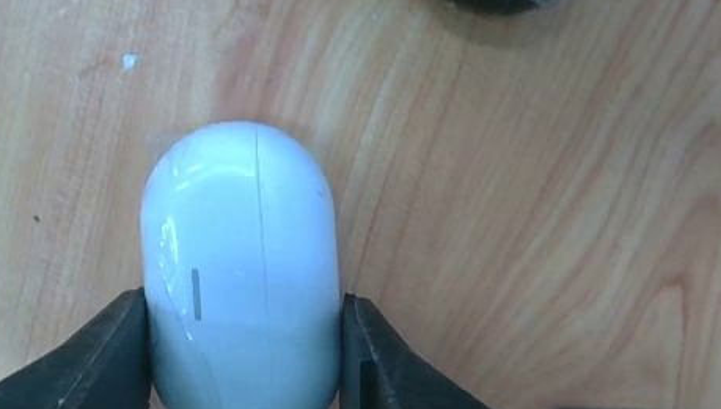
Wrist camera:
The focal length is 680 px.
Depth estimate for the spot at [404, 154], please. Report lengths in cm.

15.9 centimetres

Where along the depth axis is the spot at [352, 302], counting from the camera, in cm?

13.8 centimetres

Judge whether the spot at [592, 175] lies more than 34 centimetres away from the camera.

No

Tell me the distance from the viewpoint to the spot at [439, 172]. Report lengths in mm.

160 millimetres

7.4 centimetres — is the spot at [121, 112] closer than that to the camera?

No

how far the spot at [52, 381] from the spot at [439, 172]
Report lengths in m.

0.098 metres

